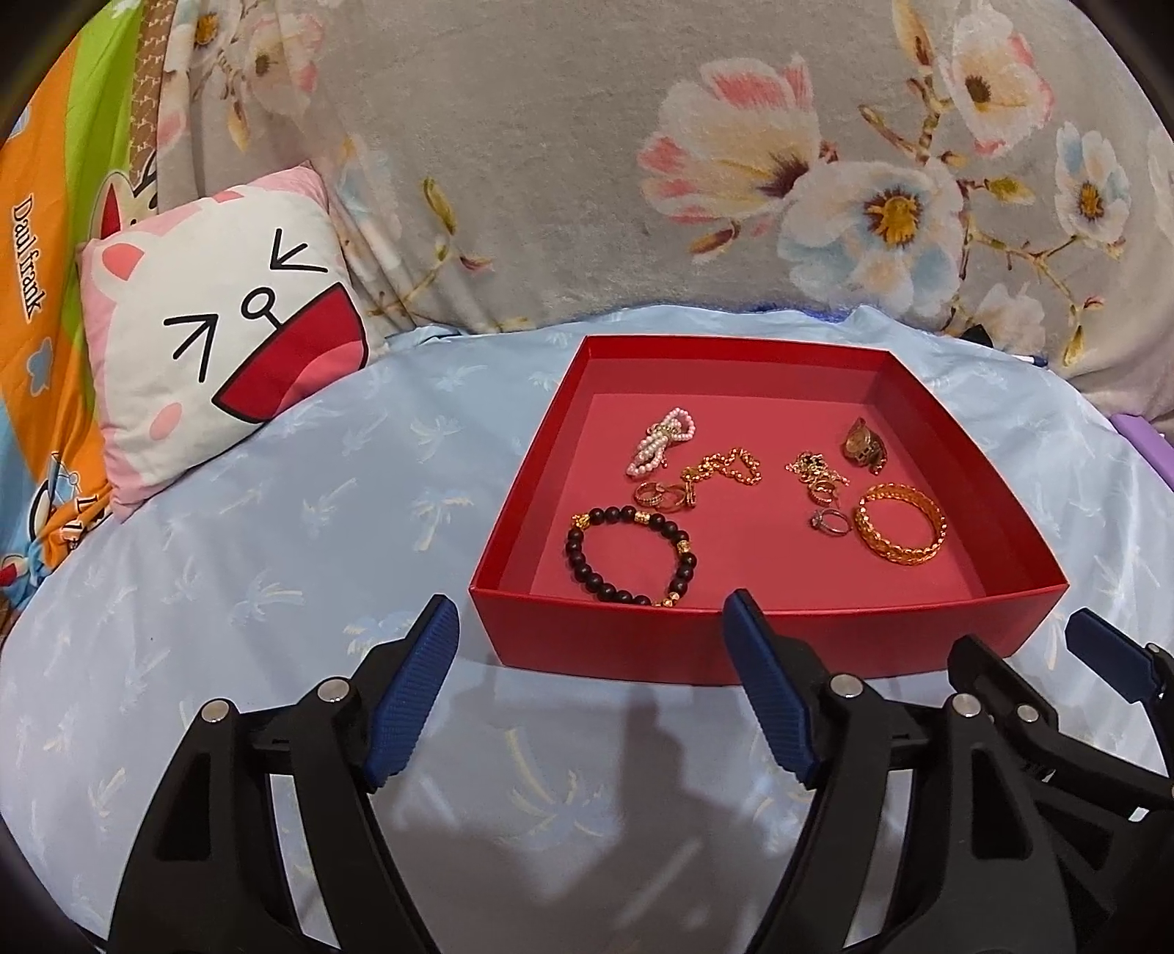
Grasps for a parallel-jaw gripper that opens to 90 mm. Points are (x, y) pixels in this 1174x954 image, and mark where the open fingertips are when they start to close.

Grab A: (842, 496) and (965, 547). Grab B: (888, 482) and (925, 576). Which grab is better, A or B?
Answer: B

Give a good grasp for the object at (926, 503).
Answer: [[865, 479], [949, 570]]

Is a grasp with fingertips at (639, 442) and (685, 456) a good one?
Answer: Yes

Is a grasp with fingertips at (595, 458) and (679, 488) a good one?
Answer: No

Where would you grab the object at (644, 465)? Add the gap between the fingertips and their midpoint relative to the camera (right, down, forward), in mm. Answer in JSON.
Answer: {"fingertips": [[621, 437], [701, 465]], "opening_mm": 57, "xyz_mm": [44, -16, 276]}

